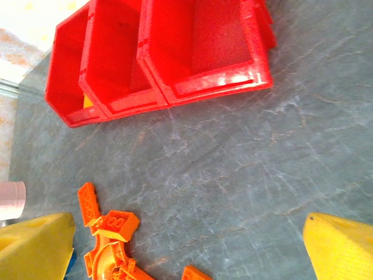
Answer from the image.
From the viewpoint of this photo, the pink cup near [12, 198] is 52.1 cm away.
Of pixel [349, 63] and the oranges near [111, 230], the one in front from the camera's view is pixel [349, 63].
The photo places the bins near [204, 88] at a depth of 24.3 cm.
